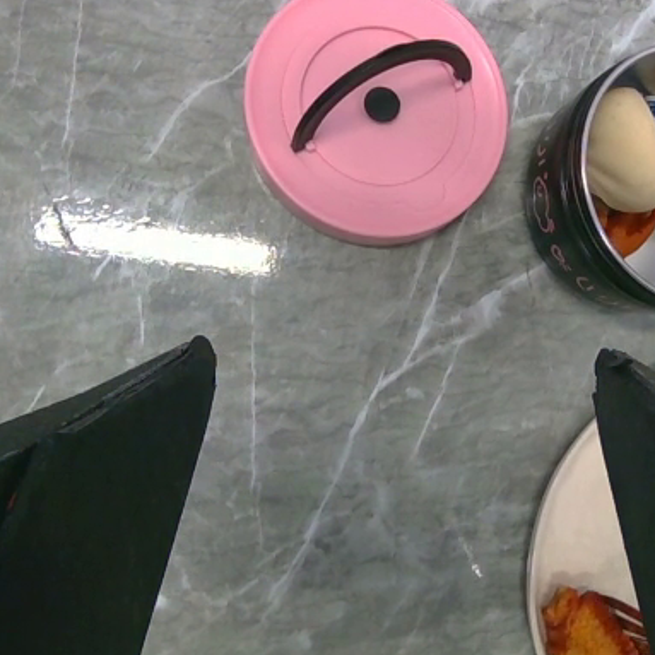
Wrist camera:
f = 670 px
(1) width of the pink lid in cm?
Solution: roughly 12.0 cm
